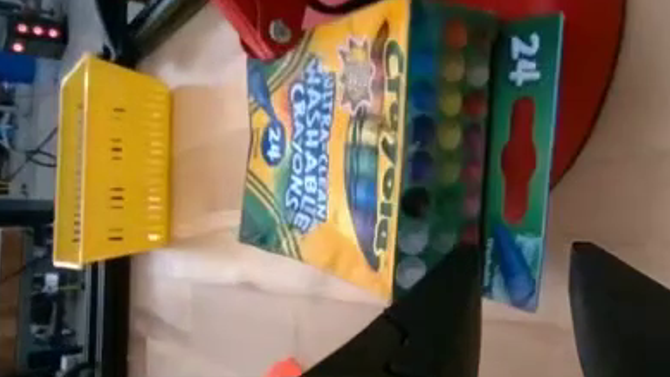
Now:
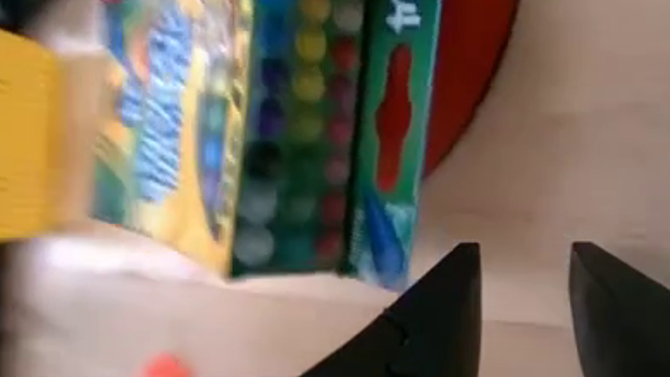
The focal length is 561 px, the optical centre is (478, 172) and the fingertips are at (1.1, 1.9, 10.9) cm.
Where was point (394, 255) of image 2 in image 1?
[525, 280]
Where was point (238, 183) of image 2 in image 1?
[396, 222]
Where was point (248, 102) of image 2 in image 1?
[403, 155]
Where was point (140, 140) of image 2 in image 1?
[288, 178]
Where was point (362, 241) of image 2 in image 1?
[493, 266]
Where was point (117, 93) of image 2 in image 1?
[263, 137]
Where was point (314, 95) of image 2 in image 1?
[453, 144]
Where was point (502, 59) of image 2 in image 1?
[605, 100]
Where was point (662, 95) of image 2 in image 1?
out of view
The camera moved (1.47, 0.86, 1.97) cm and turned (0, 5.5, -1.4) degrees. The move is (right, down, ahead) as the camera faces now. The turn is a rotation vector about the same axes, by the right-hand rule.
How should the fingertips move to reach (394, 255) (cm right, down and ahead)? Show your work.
Match in image 1: (525, 280)
Lens distortion: small
Without the rotation = (525, 280) rotated by (0, -5.5, 1.4) degrees = (468, 280)
Shift in x = 468 - 394 = 74 px
Pixels from centre = 468 - 478 = -10 px
Depth = (focal length * move right - pixels from centre * move ahead) / shift = (561 * 1.47 - (-10) * 1.97) / 74 = (824.67 - (-19.7)) / 74 = 844.37 / 74 = 11.4 cm
Right of the camera = (x - centre x) * depth / focal length = (394 - 478) * 11.4 / 561 = -1.7 cm
Down from the camera = (y - centre y) * depth / focal length = (255 - 172) * 11.4 / 561 = 1.7 cm
From the fingertips = (right, down, depth) - fingertips = (-1.7, 1.7, 11.4) - (1.1, 1.9, 10.9) = (-2.8, -0.2, 0.5) cm
Between the fingers? maybe
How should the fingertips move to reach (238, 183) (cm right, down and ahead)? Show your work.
Match in image 1: (396, 222)
Lens distortion: small
Without the rotation = (396, 222) rotated by (0, -5.5, 1.4) degrees = (339, 220)
Shift in x = 339 - 238 = 101 px
Pixels from centre = 339 - 478 = -139 px
Depth = (focal length * move right - pixels from centre * move ahead) / shift = (561 * 1.47 - (-139) * 1.97) / 101 = (824.67 - (-273.83)) / 101 = 1098.5 / 101 = 10.9 cm
Right of the camera = (x - centre x) * depth / focal length = (238 - 478) * 10.9 / 561 = -4.7 cm
Down from the camera = (y - centre y) * depth / focal length = (183 - 172) * 10.9 / 561 = 0.2 cm
From the fingertips = (right, down, depth) - fingertips = (-4.7, 0.2, 10.9) - (1.1, 1.9, 10.9) = (-5.8, -1.7, 0.0) cm
Between the fingers? no
